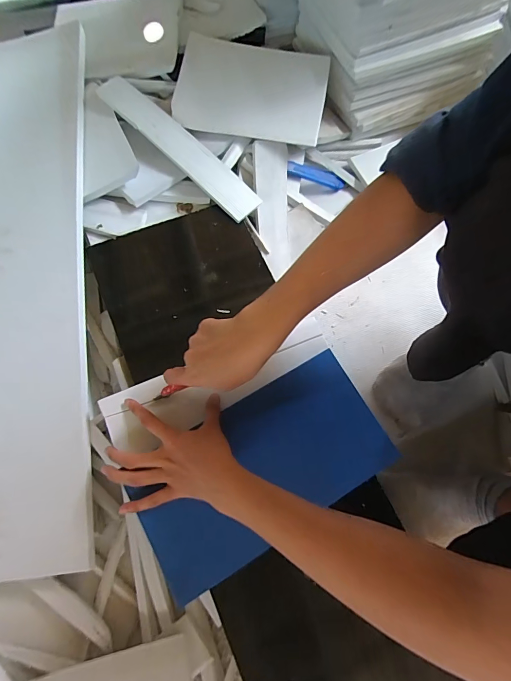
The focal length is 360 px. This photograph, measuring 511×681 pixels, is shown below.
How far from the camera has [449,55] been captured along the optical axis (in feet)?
1.925

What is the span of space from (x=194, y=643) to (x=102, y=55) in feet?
2.720

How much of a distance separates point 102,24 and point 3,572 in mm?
804

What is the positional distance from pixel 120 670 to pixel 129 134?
0.676 metres

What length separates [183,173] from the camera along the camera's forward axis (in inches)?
20.60

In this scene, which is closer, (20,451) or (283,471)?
(283,471)

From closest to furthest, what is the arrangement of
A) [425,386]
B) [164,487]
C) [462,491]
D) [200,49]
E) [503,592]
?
[503,592] → [164,487] → [462,491] → [425,386] → [200,49]

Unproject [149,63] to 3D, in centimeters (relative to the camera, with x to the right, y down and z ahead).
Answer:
(-17.0, -44.4, 56.9)

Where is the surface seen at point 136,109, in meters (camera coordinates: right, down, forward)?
(-0.174, -0.337, 0.518)

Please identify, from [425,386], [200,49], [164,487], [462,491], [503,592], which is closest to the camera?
[503,592]

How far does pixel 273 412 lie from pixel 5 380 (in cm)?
35.5

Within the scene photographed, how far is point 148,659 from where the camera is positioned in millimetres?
375

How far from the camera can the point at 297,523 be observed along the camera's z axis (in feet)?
0.874

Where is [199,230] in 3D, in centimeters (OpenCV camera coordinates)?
(-7.9, -15.5, 50.2)

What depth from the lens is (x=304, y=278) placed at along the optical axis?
11.83 inches

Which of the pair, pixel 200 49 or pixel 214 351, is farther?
pixel 200 49

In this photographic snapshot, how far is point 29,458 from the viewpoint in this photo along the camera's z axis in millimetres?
448

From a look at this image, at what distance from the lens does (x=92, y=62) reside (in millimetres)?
576

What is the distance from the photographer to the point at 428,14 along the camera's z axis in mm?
515

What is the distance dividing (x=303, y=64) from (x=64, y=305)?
1.684 feet

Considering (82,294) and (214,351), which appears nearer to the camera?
(214,351)

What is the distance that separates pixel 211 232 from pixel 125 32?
0.376m

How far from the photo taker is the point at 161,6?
0.575 meters
